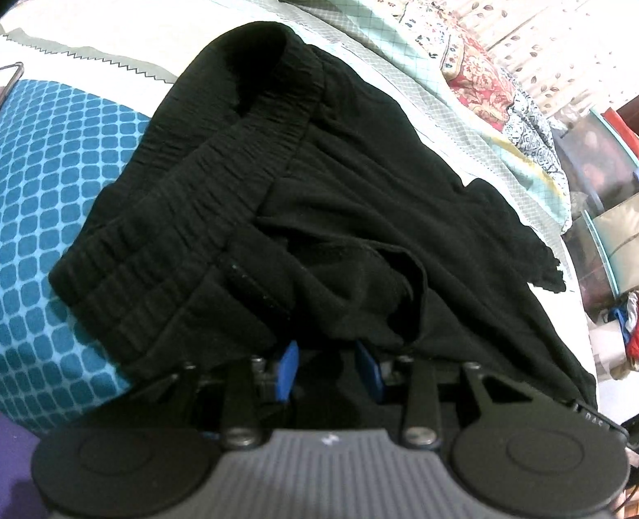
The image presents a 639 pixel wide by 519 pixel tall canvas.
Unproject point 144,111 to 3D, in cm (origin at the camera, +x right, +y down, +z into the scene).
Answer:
(-10.9, -9.3, 15.2)

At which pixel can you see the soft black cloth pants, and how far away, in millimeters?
[322, 206], 182 millimeters

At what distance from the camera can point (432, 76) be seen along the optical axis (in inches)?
20.52

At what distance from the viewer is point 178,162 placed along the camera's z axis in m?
0.14

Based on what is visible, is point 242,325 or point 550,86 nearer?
point 242,325

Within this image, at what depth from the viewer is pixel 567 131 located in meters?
1.07

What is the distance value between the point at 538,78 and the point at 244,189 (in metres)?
1.59

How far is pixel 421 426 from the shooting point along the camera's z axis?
0.192 ft

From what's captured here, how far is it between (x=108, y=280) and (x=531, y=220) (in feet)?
2.64

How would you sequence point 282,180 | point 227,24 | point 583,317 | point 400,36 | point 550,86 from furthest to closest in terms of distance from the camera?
point 550,86 > point 583,317 > point 400,36 > point 227,24 > point 282,180

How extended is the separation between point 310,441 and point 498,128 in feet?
2.77

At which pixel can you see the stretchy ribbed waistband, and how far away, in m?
[159,255], 0.118 m

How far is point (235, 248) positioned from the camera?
0.14m

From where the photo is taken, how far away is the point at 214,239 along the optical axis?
14.0 centimetres

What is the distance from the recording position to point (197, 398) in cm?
7.3

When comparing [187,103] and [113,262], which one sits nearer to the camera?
[113,262]

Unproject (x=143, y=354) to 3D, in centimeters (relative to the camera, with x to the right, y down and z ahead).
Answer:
(-6.8, 3.5, 9.9)

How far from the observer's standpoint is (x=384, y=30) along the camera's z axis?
472 millimetres

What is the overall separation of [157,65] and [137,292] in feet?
0.61
